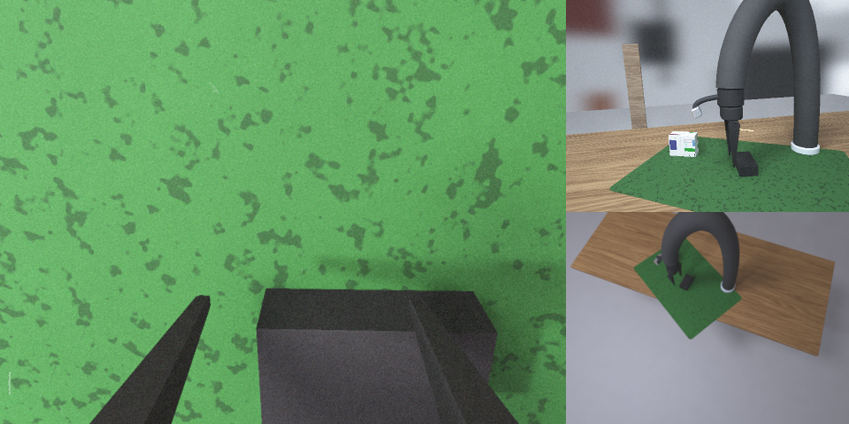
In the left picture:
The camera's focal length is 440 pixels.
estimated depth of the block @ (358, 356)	6.7 inches.
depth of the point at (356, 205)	7.1 inches.
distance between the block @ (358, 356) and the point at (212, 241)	3.0 inches.
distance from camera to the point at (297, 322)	6.8 inches.
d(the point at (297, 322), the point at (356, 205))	2.1 inches.
